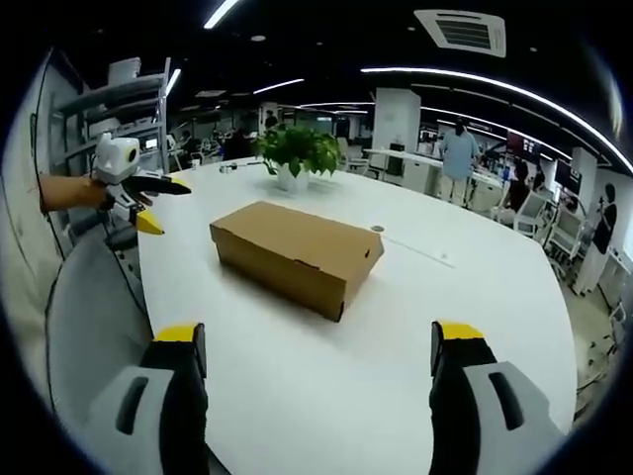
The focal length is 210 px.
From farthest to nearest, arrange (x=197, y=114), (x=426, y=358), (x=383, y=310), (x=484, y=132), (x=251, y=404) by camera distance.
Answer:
(x=197, y=114), (x=484, y=132), (x=383, y=310), (x=426, y=358), (x=251, y=404)

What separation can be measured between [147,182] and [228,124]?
689.2cm

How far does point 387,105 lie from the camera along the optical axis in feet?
15.591

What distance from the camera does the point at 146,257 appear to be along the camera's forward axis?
0.404 metres

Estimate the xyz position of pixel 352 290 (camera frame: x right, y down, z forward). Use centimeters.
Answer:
(5.2, 8.4, 30.0)

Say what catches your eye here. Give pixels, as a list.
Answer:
- small dark round fitting (377,229)

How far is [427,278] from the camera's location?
39.8cm

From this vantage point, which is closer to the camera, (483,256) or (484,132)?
(483,256)

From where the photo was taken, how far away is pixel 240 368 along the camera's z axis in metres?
0.219

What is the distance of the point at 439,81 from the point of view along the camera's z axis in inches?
126.13

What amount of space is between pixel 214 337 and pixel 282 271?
15.2 cm

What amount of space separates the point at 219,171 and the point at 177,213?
0.748 meters

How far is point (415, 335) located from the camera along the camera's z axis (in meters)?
0.273

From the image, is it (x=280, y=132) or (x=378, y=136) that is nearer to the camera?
(x=280, y=132)

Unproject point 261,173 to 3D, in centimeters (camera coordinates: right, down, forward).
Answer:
(-33.6, -36.3, 119.1)

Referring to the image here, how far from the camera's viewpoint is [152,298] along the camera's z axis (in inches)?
11.69

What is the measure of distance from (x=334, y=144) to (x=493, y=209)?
238.6 cm

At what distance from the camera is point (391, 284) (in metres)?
0.384
